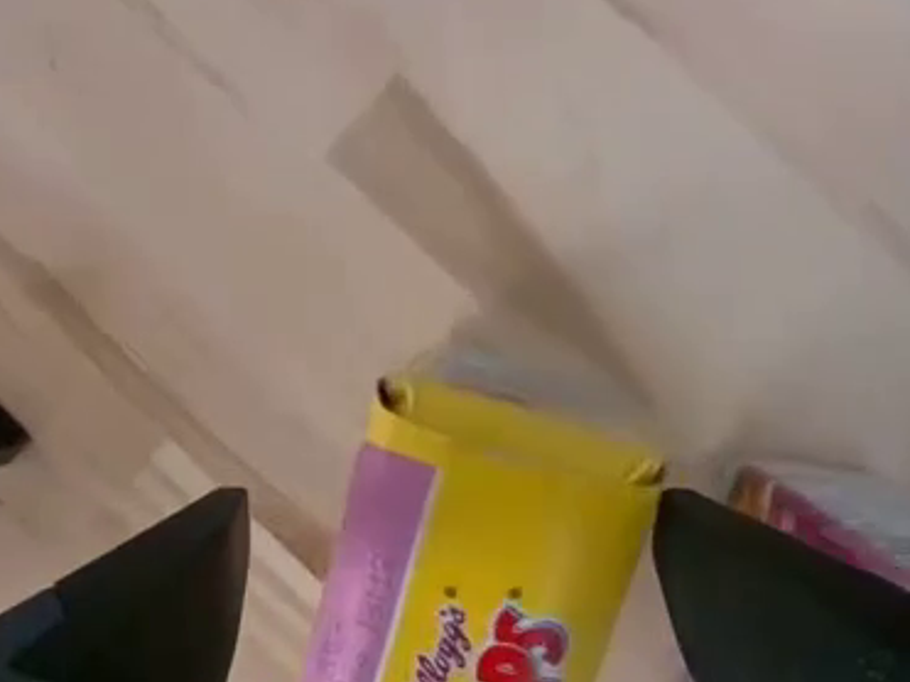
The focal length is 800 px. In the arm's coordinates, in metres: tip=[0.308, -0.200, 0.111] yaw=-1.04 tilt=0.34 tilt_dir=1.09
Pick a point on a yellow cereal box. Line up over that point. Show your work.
Yellow cereal box: pixel (489, 616)
Going straight down, the gripper lands at: (464, 525)
Gap right in the picture ≈ 0.003 m
Gap up in the picture ≈ -0.012 m
Picture right, in the arm's axes = (cos(yaw), sin(yaw)) = (cos(-1.04), sin(-1.04)) = (0.506, -0.862)
Picture up, in the arm's axes = (-sin(yaw), cos(yaw)) = (0.862, 0.506)
Move = gap right * picture right + gap up * picture up = 0.003 * (0.506, -0.862) + (-0.012) * (0.862, 0.506) = (-0.009, -0.009) m
Goal = tip + move = (0.308, -0.200) + (-0.009, -0.009) = (0.299, -0.209) m
Distance to move = sqrt((-0.009)^2 + (-0.009)^2) = 0.013 m
Lined up to begin with (within 0.02 m)? 0.013 < 0.02, so yes
